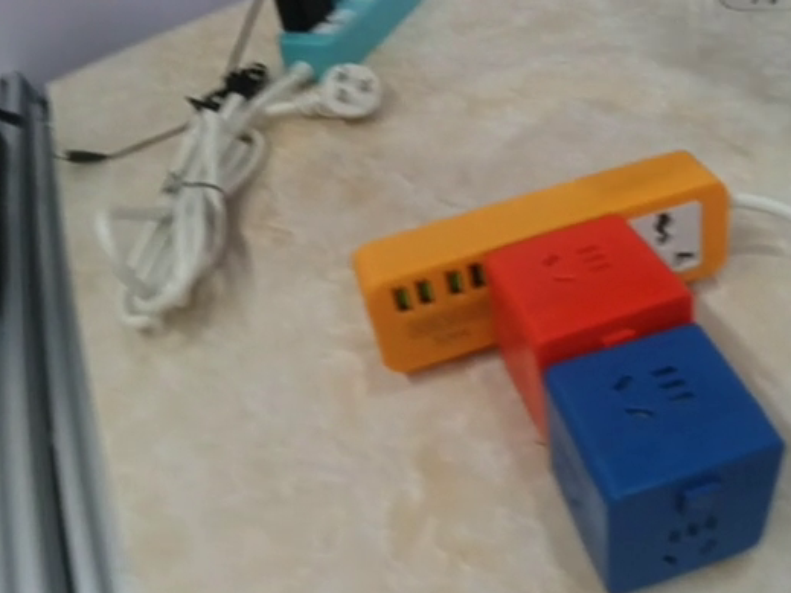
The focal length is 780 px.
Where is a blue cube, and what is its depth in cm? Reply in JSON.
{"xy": [668, 453], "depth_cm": 22.2}
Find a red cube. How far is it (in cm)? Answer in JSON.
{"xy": [576, 290], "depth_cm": 26.5}
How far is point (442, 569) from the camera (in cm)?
27.9
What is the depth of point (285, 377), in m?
0.35
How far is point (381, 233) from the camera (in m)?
0.40
